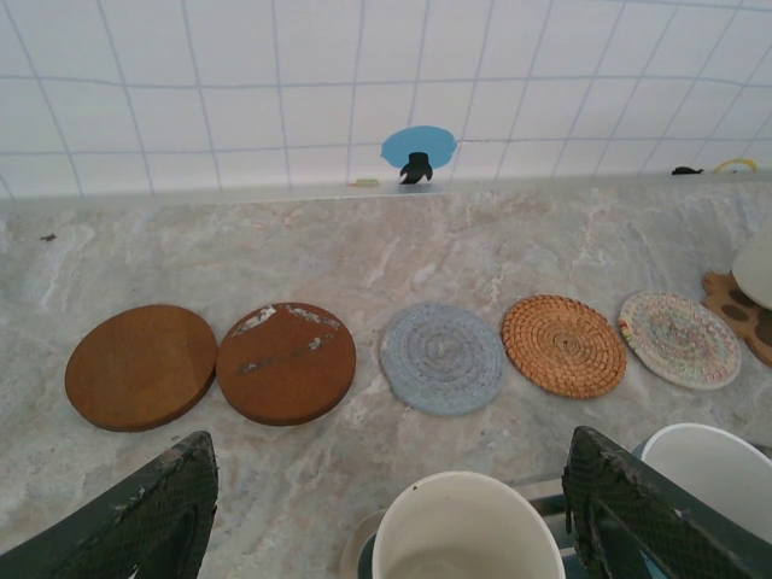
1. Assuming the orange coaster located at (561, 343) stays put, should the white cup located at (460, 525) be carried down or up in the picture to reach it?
Up
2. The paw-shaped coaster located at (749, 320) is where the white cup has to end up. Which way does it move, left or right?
Right
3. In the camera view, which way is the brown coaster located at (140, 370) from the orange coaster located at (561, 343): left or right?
Left
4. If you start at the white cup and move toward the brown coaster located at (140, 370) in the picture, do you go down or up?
Up
